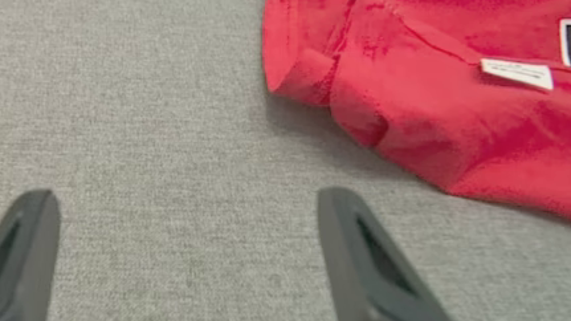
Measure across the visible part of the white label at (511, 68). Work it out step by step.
Actual size ≈ 2.8 cm
Opposite edges: (481, 61), (553, 79)
Size in the image = √((553 − 481)² + (79 − 61)²) = 74 px
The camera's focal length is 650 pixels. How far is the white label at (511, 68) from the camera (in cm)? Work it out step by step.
Distance = focal length × actual size / size in the image = 650 × 2.8 / 74 = 24.6 cm
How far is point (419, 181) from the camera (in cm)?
24.2
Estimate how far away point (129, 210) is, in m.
0.213
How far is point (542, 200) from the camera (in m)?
0.234
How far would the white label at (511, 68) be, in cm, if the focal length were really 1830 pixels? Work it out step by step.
Distance = focal length × actual size / size in the image = 1830 × 2.8 / 74 = 69.2 cm
